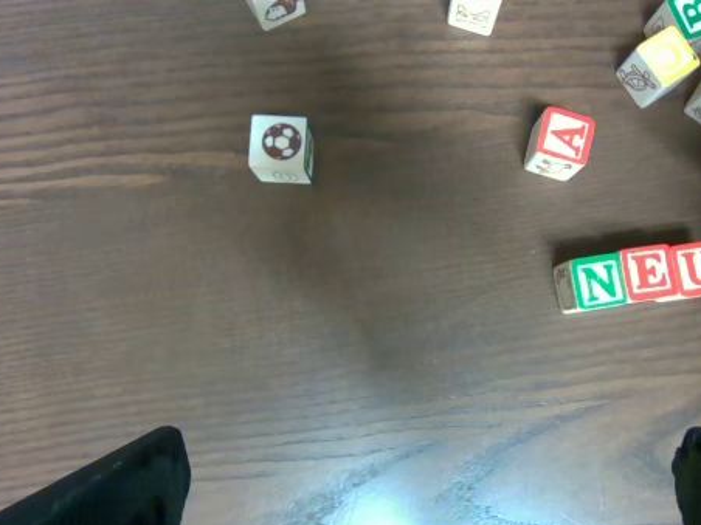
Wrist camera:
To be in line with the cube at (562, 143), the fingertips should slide 8 centimetres right.
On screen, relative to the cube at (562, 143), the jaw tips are lower.
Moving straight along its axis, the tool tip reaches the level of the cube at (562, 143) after 22 centimetres.
